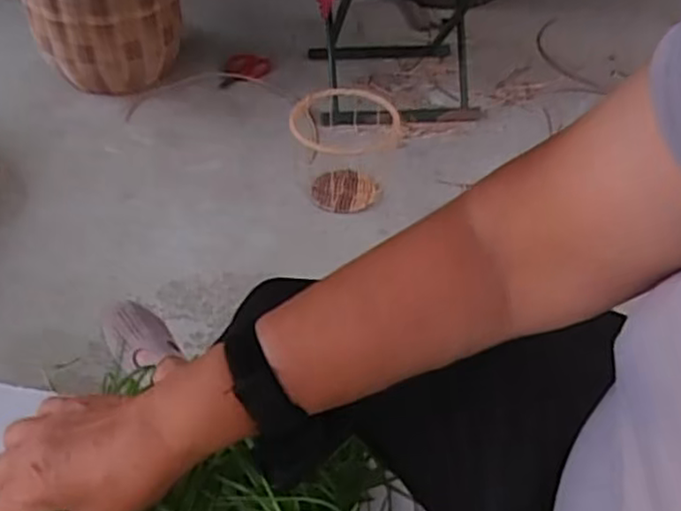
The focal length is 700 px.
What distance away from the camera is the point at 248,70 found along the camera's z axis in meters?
1.740

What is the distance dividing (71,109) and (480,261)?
1.443m

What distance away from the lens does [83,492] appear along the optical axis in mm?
378

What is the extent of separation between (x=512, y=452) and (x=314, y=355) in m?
0.169

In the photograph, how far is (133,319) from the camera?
0.962 m

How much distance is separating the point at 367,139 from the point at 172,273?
0.612 m

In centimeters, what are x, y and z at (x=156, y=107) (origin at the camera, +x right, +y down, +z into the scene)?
(-42.1, -34.0, 159.5)

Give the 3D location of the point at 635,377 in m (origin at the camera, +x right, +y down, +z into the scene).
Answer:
(0.124, 0.051, 0.291)

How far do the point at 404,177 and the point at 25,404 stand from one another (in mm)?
1025

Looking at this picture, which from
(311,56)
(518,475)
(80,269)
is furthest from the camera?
(311,56)

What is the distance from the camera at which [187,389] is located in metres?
0.378

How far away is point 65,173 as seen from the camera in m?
1.321

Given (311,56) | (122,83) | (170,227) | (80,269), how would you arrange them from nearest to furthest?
1. (80,269)
2. (170,227)
3. (122,83)
4. (311,56)

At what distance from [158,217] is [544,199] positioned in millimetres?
1065

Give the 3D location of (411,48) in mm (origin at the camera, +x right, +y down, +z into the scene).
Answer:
(198, -580, 1956)

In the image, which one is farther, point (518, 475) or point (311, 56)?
point (311, 56)

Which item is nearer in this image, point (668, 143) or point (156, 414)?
point (668, 143)

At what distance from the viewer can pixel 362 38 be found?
6.013ft

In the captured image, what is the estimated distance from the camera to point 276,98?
1690mm

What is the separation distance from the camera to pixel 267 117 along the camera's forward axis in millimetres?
1604

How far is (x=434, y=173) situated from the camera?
1.500 meters

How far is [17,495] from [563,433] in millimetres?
330

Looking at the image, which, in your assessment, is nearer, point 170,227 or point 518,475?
point 518,475
